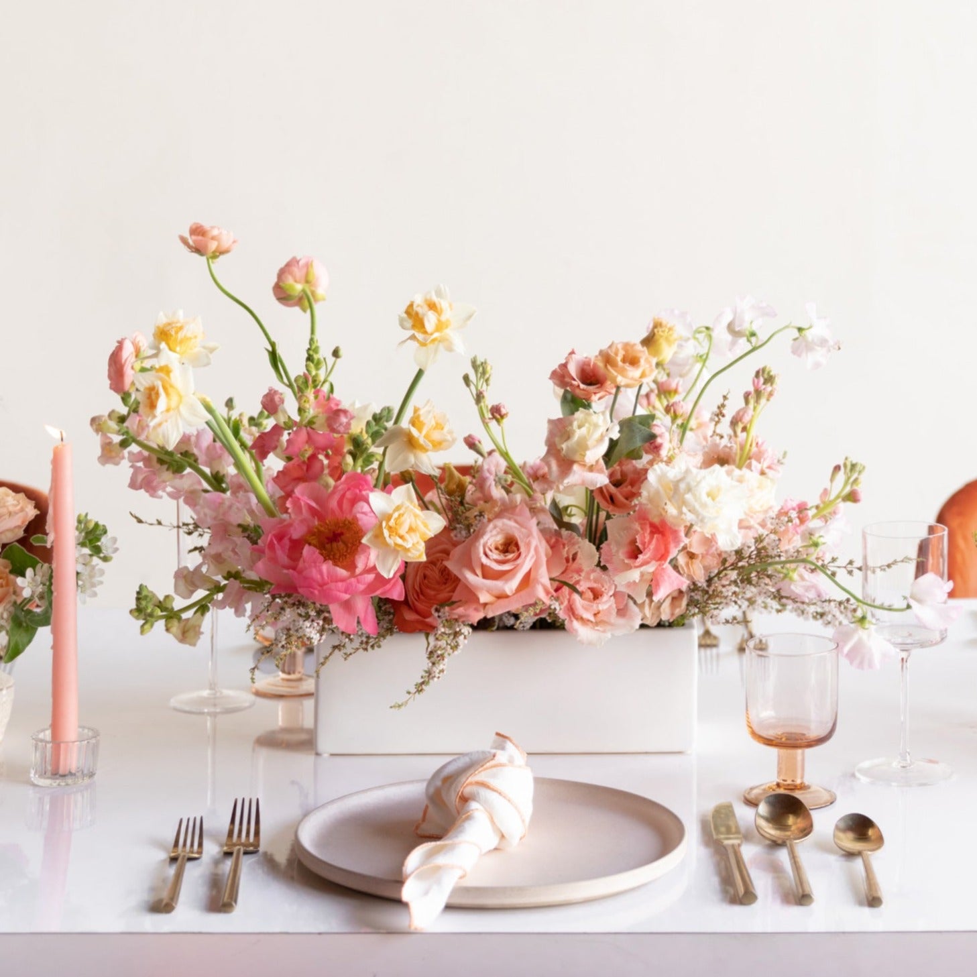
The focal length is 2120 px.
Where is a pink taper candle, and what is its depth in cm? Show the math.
Pixel: (62, 600)
Edges: (60, 433), (66, 770)
Size in pixels = √((66 - 60)² + (770 - 433)²) = 337 px
Actual size ≈ 26.3 cm
Distance = focal length × actual size / size in pixels = 2120 × 26.3 / 337 = 165.4 cm
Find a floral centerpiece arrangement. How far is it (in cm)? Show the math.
Pixel: (496, 517)
Edges: (104, 458), (854, 499)
Size in pixels = √((854 - 104)² + (499 - 458)²) = 751 px
Actual size ≈ 59.2 cm
Distance = focal length × actual size / size in pixels = 2120 × 59.2 / 751 = 167.1 cm
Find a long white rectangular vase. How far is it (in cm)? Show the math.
Pixel: (515, 695)
Edges: (316, 703), (694, 686)
Size in pixels = √((694 - 316)² + (703 - 686)²) = 378 px
Actual size ≈ 31.0 cm
Distance = focal length × actual size / size in pixels = 2120 × 31.0 / 378 = 173.9 cm
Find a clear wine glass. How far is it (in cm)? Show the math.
Pixel: (902, 627)
Edges: (902, 522), (904, 786)
Size in pixels = √((904 - 902)² + (786 - 522)²) = 264 px
Actual size ≈ 21.2 cm
Distance = focal length × actual size / size in pixels = 2120 × 21.2 / 264 = 170.2 cm
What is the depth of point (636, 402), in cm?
173.7
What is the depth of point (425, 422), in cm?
159.6
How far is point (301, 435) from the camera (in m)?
1.652
